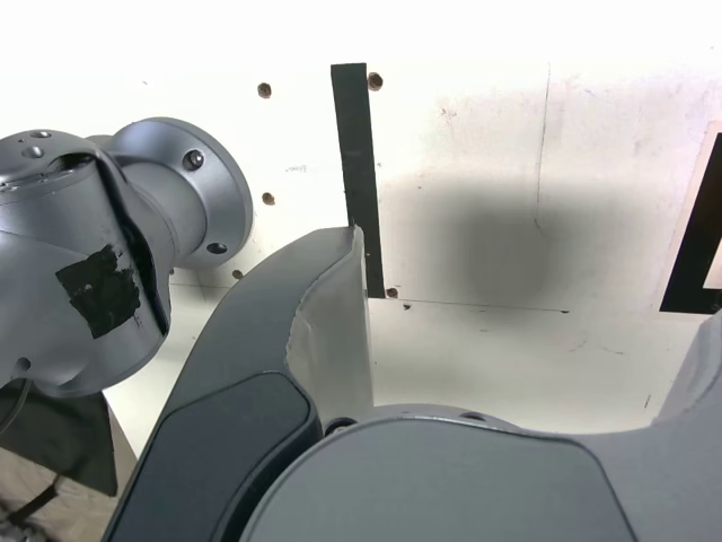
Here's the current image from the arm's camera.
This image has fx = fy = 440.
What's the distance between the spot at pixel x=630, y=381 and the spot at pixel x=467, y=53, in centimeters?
23.7
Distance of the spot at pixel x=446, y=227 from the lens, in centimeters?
26.8
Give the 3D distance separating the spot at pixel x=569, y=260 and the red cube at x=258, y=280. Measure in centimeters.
Not visible.
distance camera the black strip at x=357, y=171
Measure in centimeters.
26.3
